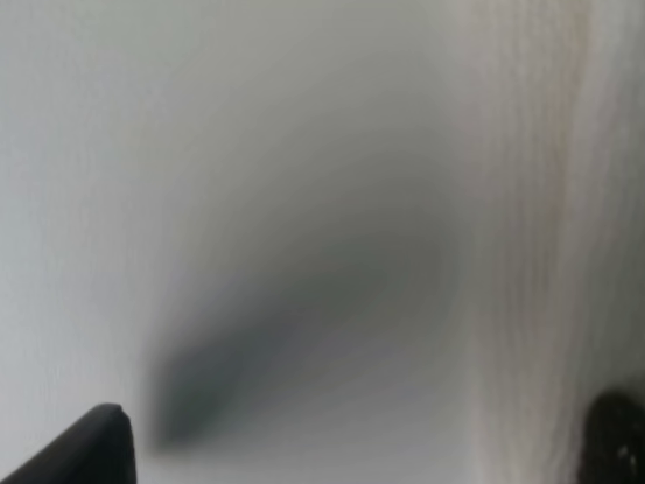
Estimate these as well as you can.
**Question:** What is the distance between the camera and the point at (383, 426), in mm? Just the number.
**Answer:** 125

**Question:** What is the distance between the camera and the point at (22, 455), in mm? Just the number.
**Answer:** 125

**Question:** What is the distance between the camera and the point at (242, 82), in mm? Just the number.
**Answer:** 111

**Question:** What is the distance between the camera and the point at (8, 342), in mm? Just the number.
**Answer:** 121

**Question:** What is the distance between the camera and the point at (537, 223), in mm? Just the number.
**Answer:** 114

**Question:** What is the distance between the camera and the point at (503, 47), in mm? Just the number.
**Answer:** 109

